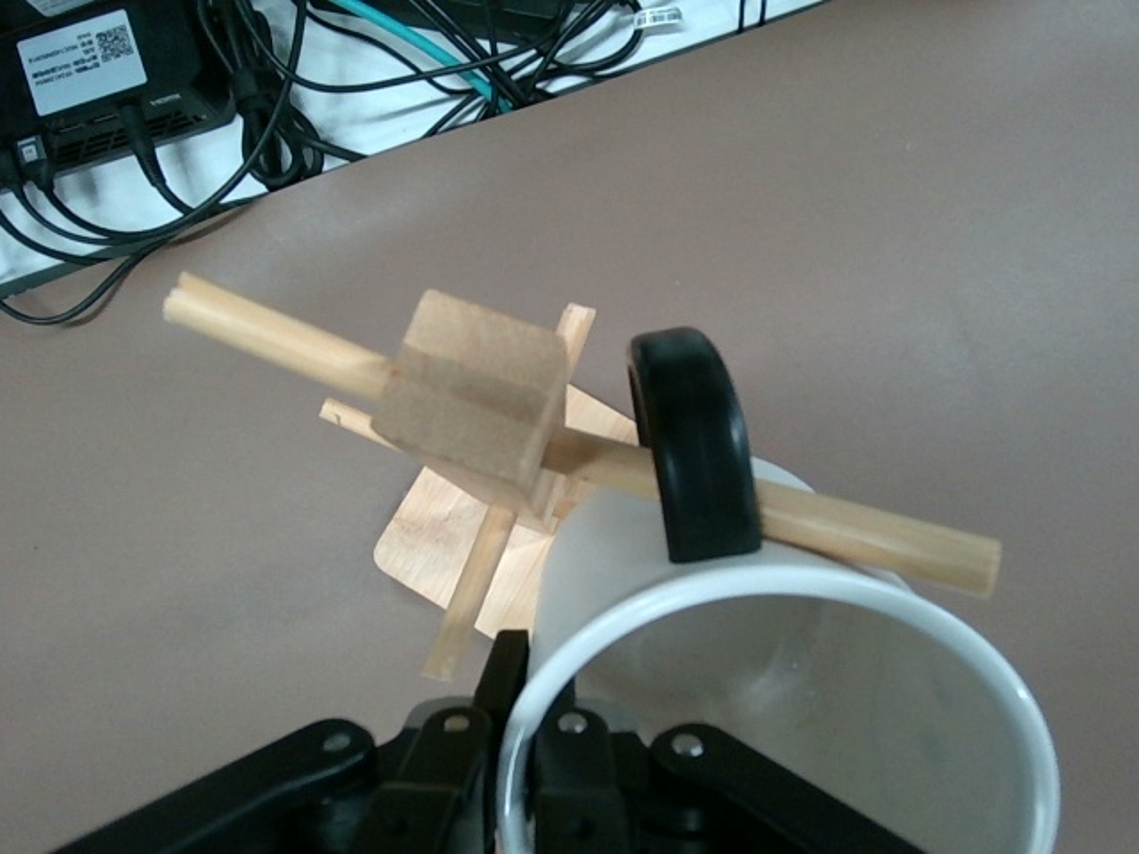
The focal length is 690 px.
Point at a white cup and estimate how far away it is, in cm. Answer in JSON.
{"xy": [821, 662], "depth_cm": 19.2}
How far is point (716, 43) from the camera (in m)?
0.472
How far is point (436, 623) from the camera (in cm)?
44.4
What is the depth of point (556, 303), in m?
0.459
